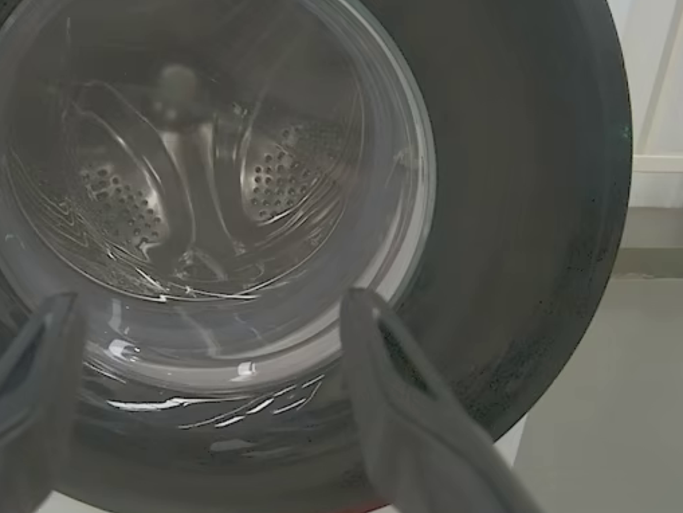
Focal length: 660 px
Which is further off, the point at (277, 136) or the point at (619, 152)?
The point at (277, 136) is further away.
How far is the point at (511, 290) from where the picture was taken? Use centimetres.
Estimated at 45.5 centimetres.
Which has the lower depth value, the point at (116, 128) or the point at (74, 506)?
Pretty sure it's the point at (116, 128).
